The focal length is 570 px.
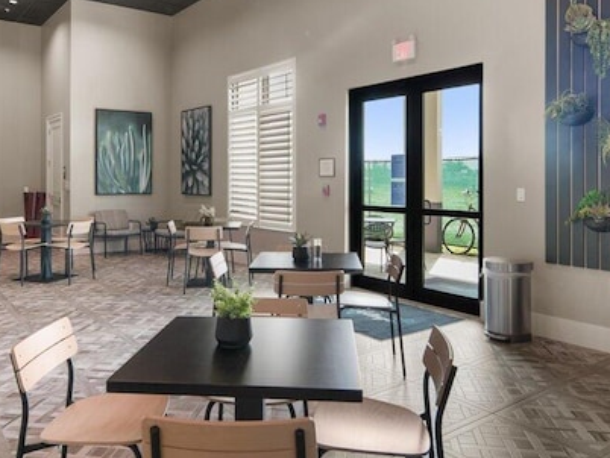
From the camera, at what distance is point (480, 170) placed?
5874 millimetres

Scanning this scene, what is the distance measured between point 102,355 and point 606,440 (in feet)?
11.6

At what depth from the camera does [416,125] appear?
6522 mm

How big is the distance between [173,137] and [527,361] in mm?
8607

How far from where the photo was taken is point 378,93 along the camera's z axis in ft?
22.7

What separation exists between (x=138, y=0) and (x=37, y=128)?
12.8 feet

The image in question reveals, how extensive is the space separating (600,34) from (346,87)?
127 inches

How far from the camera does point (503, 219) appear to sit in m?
5.63

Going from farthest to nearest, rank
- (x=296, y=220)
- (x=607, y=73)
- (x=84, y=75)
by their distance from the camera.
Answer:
(x=84, y=75), (x=296, y=220), (x=607, y=73)

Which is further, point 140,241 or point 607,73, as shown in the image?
point 140,241

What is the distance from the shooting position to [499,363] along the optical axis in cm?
453

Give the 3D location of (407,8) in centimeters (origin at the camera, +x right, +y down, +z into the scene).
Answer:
(115, -250, 643)

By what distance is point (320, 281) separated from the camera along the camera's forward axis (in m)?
3.83

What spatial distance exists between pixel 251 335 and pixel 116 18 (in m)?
10.0

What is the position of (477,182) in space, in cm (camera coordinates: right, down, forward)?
(178, -48, 595)

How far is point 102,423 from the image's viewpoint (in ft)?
7.13

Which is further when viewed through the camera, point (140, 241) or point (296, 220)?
point (140, 241)

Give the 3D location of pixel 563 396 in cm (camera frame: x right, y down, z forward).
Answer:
(170, 110, 382)

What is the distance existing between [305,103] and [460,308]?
3578mm

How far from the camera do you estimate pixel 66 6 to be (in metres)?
10.4

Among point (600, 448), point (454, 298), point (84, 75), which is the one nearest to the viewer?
point (600, 448)

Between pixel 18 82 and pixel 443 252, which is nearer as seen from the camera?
pixel 443 252

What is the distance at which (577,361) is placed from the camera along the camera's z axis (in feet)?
15.0
